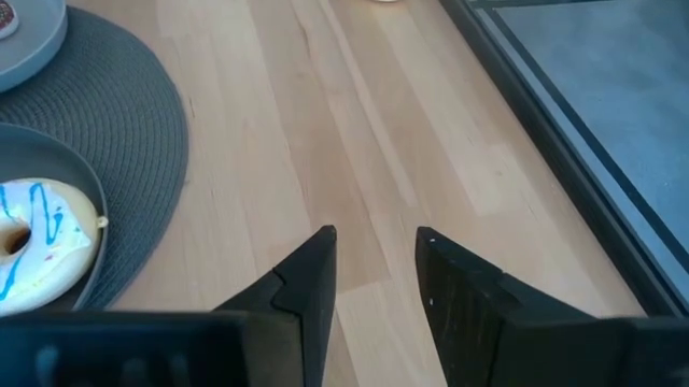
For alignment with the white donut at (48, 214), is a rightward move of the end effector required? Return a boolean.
False
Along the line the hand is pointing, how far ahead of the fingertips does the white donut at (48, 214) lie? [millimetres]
88 millimeters
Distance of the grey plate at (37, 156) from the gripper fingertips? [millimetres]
274 millimeters
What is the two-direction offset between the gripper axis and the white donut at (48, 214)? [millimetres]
184 millimeters left, 26 millimeters down
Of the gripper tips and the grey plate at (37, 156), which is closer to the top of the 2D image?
The grey plate at (37, 156)
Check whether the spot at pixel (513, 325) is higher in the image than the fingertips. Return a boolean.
False
